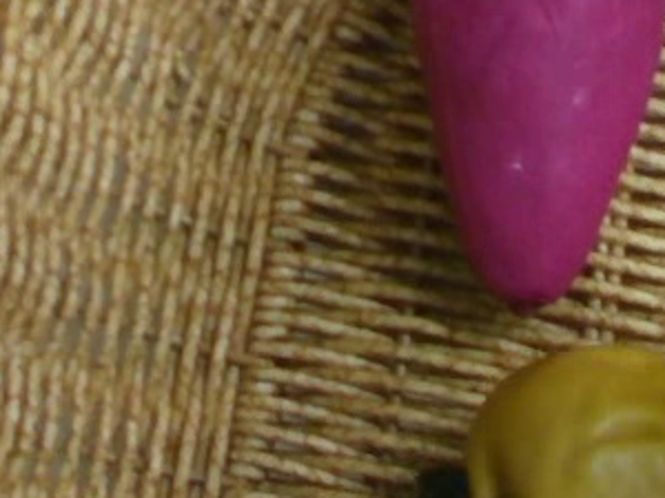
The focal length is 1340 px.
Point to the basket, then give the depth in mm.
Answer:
(36, 322), 214 mm

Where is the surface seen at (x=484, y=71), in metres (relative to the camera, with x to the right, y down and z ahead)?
(0.024, -0.028, 0.209)

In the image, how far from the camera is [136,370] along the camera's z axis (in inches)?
8.91

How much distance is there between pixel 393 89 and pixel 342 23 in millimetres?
16

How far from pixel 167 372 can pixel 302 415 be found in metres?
0.024

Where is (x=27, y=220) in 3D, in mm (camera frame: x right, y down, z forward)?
(-47, -4, 213)

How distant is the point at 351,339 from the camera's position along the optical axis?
0.237 m

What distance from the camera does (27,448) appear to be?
211 millimetres

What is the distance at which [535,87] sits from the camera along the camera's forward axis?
20.6cm

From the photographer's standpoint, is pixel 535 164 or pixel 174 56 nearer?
pixel 535 164

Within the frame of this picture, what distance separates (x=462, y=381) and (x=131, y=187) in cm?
6.6

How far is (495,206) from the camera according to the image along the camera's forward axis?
0.213 m

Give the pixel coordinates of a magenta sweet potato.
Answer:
(557, 14)

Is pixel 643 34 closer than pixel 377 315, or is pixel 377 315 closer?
pixel 643 34

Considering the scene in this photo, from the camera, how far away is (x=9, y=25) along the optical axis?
0.209 m

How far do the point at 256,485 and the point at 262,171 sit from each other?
5.7cm

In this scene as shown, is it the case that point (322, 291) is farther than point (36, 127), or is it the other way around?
point (322, 291)

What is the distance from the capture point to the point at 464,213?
8.59 inches

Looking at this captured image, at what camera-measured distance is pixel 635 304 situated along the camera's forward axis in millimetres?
232
